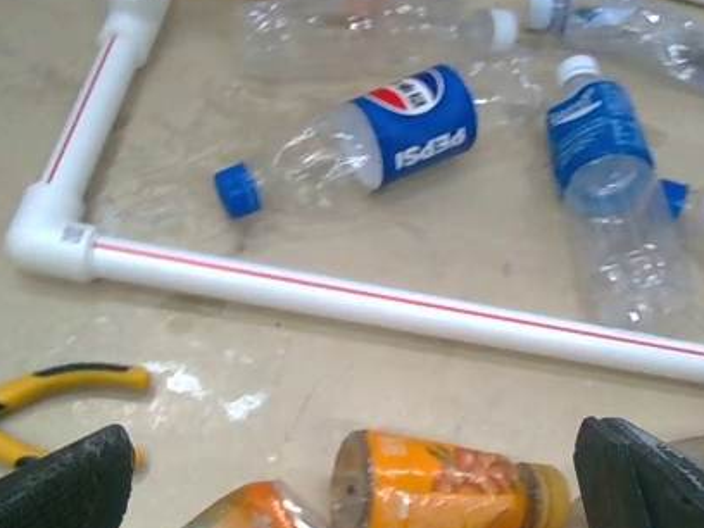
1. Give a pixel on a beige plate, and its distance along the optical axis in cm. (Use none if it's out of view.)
none
2. Which of the two, the small orange bottle at (449, 496) or the spot at pixel (163, 163), is further from the camera? (Use none if it's out of view.)
The spot at pixel (163, 163)
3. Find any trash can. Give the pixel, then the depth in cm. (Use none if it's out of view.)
none
4. If you stretched a string from the spot at pixel (637, 383) straight to the spot at pixel (119, 349), how long would it be, in cm?
31.3 centimeters
